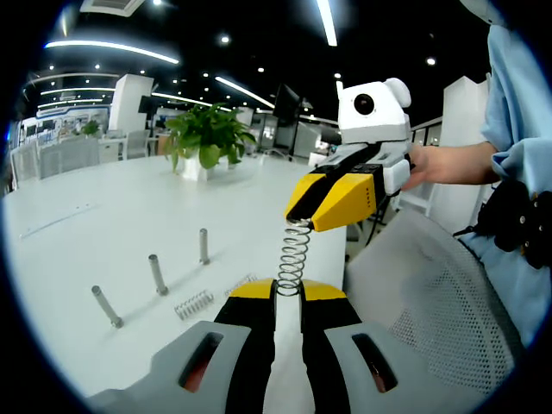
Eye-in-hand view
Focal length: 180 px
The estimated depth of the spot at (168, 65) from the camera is 118.2 inches.
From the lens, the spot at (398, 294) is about 6.8 inches away.
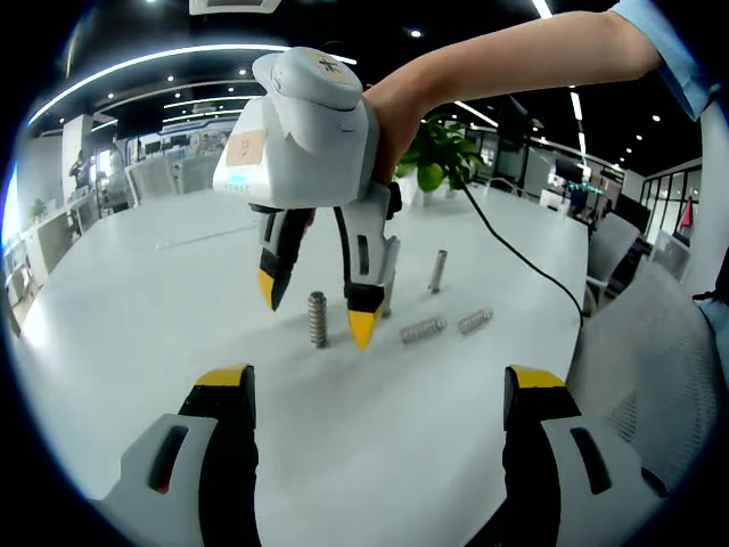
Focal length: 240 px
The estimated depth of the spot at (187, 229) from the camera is 16.9 inches.
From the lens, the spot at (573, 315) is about 11.2 inches away.
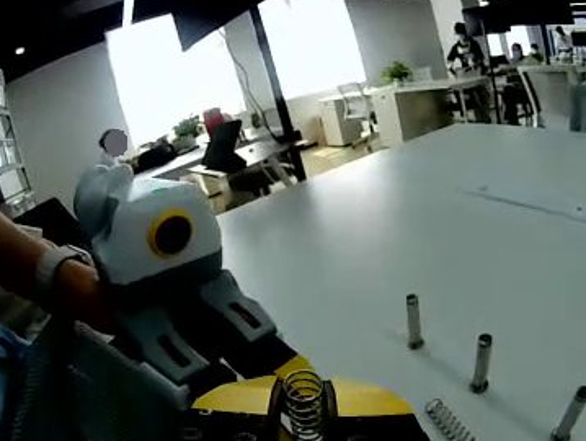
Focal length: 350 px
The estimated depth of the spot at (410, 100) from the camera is 143.0 inches.
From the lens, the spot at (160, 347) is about 6.5 inches away.
